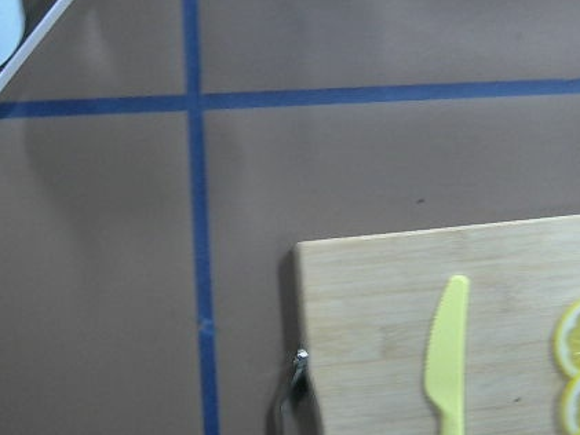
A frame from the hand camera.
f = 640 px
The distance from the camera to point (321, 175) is 0.386 meters.
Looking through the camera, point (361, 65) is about 0.395 meters away.
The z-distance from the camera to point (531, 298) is 0.387 meters.
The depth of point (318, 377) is 0.364 meters.
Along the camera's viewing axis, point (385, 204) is 0.391 meters out.
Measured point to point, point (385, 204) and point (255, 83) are 0.106 meters apart.
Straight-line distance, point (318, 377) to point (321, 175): 0.118 meters.
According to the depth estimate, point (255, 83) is 0.383 meters from the camera.
